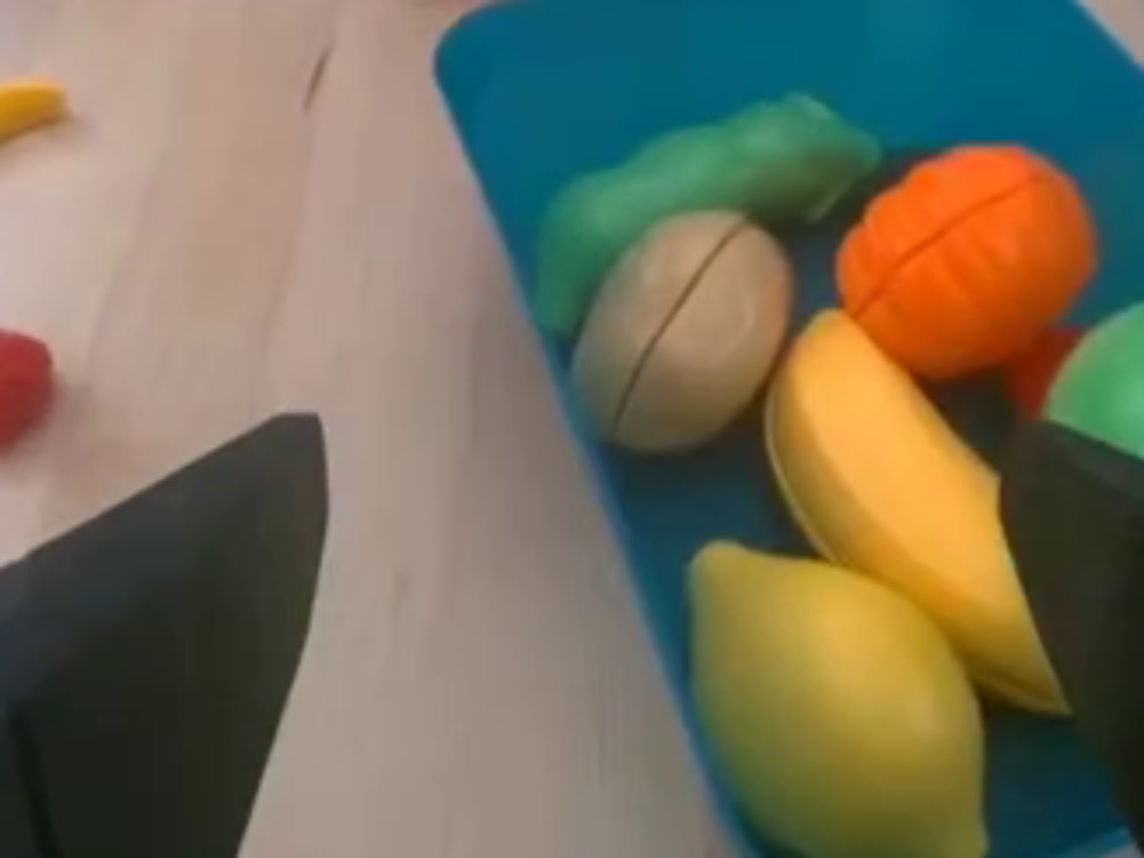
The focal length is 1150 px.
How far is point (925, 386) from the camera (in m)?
0.247
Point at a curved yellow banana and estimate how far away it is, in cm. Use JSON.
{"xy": [890, 488], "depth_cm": 20.8}
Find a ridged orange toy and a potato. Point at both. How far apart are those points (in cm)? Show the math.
Ridged orange toy: at (967, 250), depth ≈ 22.3 cm
Potato: at (687, 323), depth ≈ 22.5 cm
Gap across the image ≈ 5.7 cm
Depth gap = 22.5 - 22.3 = 0.2 cm
Total distance = sqrt(gap across the image^2 + depth gap^2) = sqrt(5.7^2 + 0.2^2) = 5.7 cm
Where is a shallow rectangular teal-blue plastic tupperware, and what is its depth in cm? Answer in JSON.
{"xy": [879, 5], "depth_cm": 27.0}
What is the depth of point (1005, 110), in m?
0.254
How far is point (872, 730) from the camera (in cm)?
17.5
